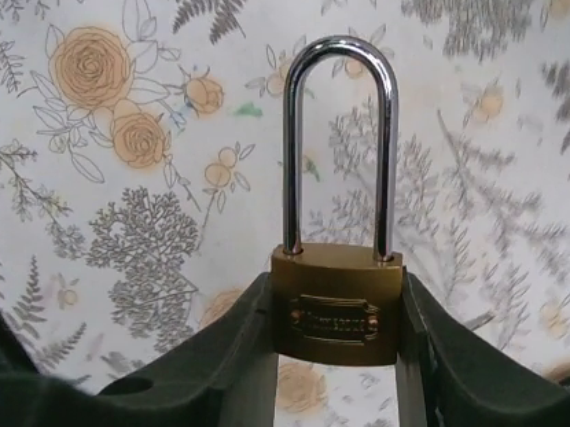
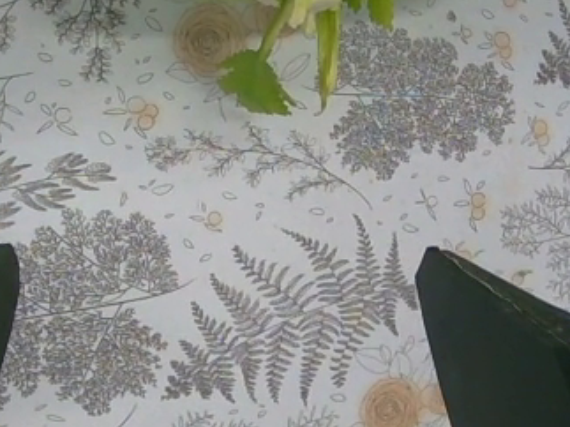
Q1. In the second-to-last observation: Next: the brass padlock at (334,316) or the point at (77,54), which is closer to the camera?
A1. the brass padlock at (334,316)

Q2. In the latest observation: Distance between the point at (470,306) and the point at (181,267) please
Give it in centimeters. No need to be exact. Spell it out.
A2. twenty-five centimetres

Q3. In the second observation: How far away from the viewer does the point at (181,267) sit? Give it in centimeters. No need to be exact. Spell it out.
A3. thirty-six centimetres

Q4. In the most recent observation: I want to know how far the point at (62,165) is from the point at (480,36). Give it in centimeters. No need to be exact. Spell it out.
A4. twenty-five centimetres

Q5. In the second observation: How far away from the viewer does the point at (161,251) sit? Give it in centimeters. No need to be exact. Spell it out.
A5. thirty-six centimetres

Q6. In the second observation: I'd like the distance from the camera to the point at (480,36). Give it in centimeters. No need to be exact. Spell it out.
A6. forty-one centimetres

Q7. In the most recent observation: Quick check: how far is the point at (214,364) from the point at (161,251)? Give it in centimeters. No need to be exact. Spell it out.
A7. seven centimetres

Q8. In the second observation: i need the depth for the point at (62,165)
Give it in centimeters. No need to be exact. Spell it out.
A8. thirty-three centimetres

